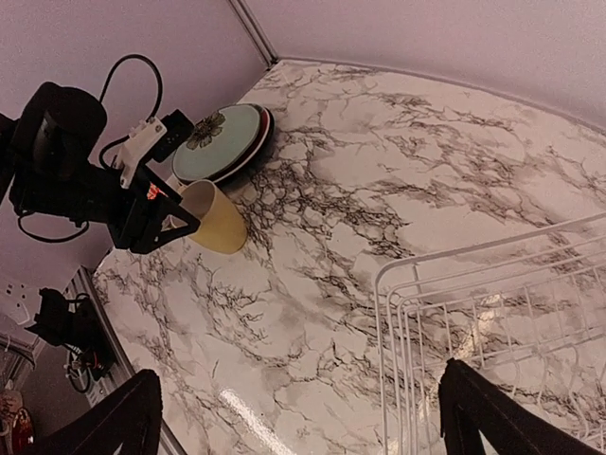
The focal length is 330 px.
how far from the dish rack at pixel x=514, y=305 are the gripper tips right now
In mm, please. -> 308
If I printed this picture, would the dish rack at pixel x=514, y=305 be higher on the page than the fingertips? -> yes
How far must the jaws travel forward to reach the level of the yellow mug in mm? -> 332
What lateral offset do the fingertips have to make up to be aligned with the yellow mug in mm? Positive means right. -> -100
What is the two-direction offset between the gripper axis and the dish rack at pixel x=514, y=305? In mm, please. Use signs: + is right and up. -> 235, -117
